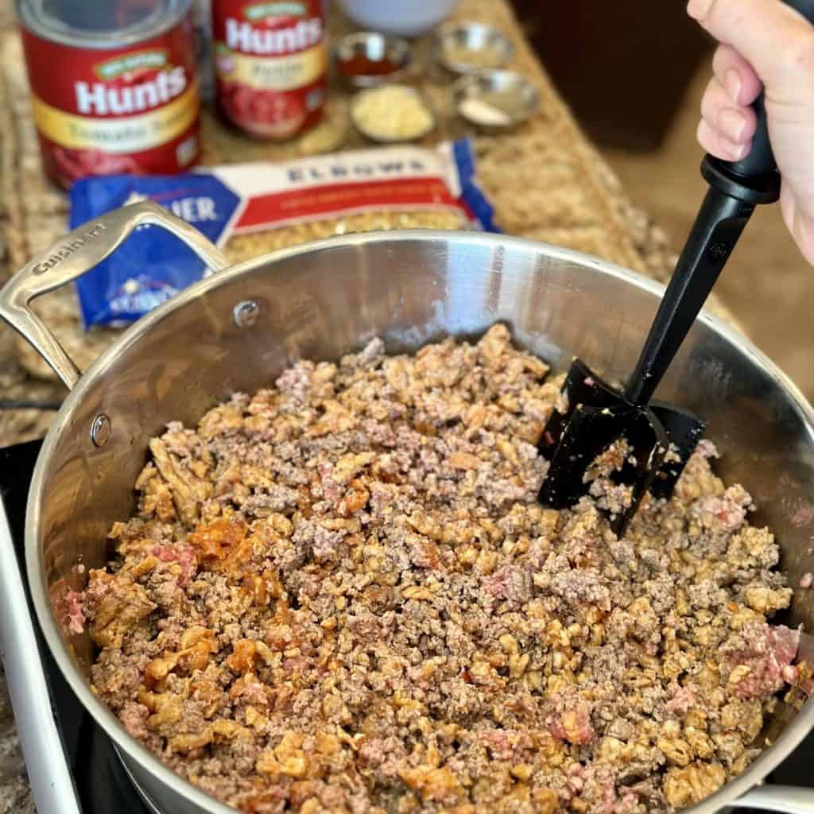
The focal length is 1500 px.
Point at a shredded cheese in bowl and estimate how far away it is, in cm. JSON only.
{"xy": [392, 113], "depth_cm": 97.5}
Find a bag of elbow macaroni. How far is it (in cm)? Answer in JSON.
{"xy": [272, 214], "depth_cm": 89.5}
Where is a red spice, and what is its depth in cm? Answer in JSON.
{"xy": [366, 66], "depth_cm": 101.2}
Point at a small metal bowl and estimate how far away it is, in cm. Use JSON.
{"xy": [495, 98], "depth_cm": 100.9}
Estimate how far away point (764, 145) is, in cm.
63.3
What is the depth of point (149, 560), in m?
0.694
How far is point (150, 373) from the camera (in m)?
0.723
